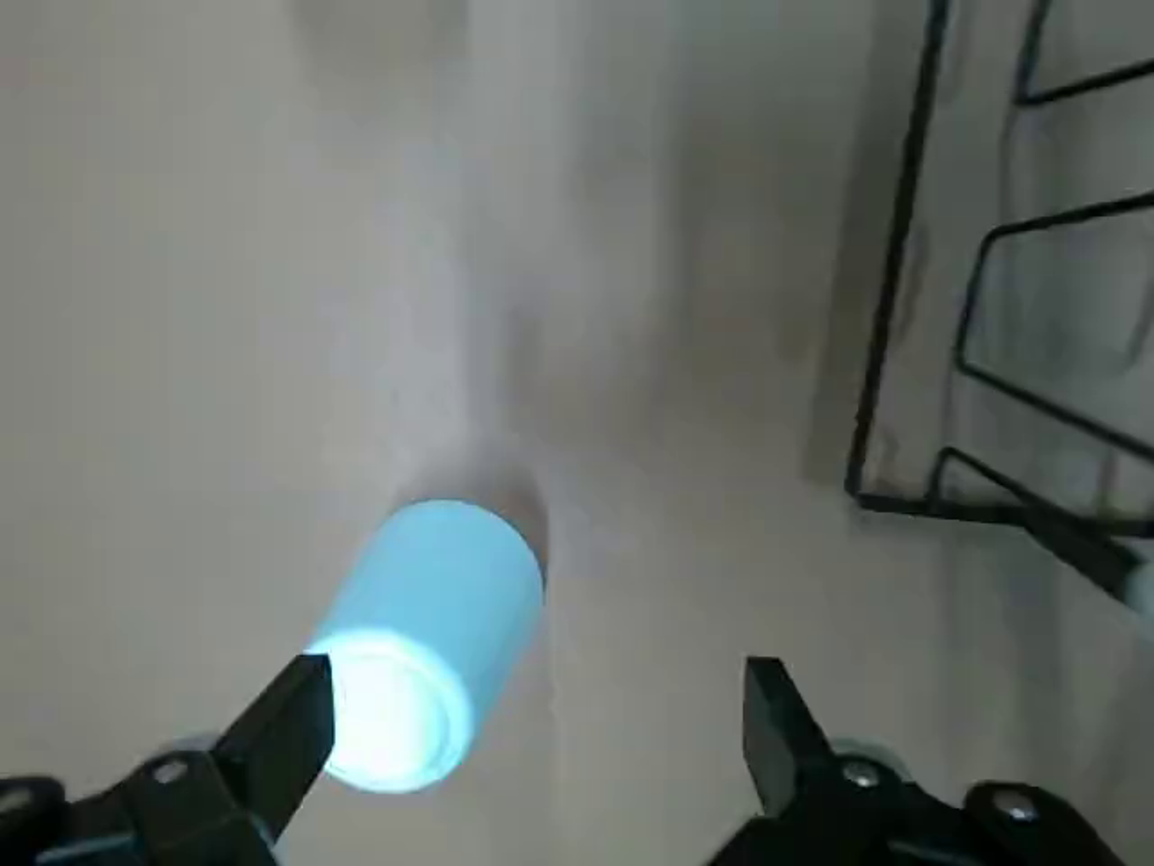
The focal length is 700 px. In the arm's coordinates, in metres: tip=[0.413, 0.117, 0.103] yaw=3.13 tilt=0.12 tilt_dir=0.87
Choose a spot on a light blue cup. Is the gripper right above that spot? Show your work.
Light blue cup: at (433, 632)
Where the gripper would land: (584, 518)
Error right in the picture ≈ -0.037 m
Error up in the picture ≈ -0.012 m
Picture right, in the arm's axes = (cos(yaw), sin(yaw)) = (cos(3.13), sin(3.13)) = (-1.000, 0.012)
Picture up, in the arm's axes = (-sin(yaw), cos(yaw)) = (-0.012, -1.000)
Move = error right × picture right + error up × picture up = -0.037 × (-1.000, 0.012) + (-0.012) × (-0.012, -1.000) = (0.037, 0.012) m
Goal = tip + move = (0.413, 0.117) + (0.037, 0.012) = (0.450, 0.129) m
Distance to move = √(0.037² + 0.012²) = 0.039 m
Lined up (within 0.02 m)? 0.039 ≥ 0.02, so no
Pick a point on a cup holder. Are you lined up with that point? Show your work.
Cup holder: at (1010, 506)
Where the gripper would land: (584, 518)
Error right in the picture ≈ 0.151 m
Error up in the picture ≈ 0.008 m
Picture right, in the arm's axes = (cos(yaw), sin(yaw)) = (cos(3.13), sin(3.13)) = (-1.000, 0.012)
Picture up, in the arm's axes = (-sin(yaw), cos(yaw)) = (-0.012, -1.000)
Move = error right × picture right + error up × picture up = 0.151 × (-1.000, 0.012) + 0.008 × (-0.012, -1.000) = (-0.151, -0.006) m
Goal = tip + move = (0.413, 0.117) + (-0.151, -0.006) = (0.262, 0.111) m
Distance to move = √((-0.151)² + (-0.006)²) = 0.151 m
Lined up (within 0.02 m)? 0.151 ≥ 0.02, so no
